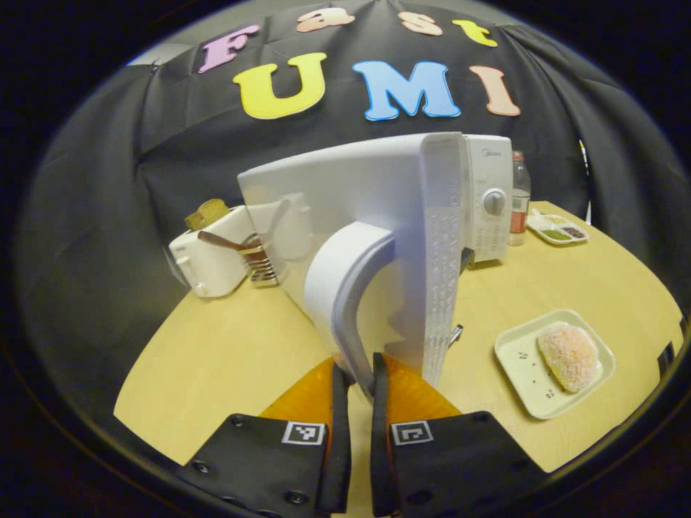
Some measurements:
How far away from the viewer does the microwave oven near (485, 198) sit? About 11.8 inches from the camera.
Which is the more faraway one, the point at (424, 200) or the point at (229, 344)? It's the point at (229, 344).
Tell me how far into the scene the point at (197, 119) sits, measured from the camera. It's roughly 22.7 inches from the lens.
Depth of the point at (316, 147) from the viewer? Roughly 27.6 inches.
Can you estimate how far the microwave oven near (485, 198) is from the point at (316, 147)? It comes to 23.9 inches.
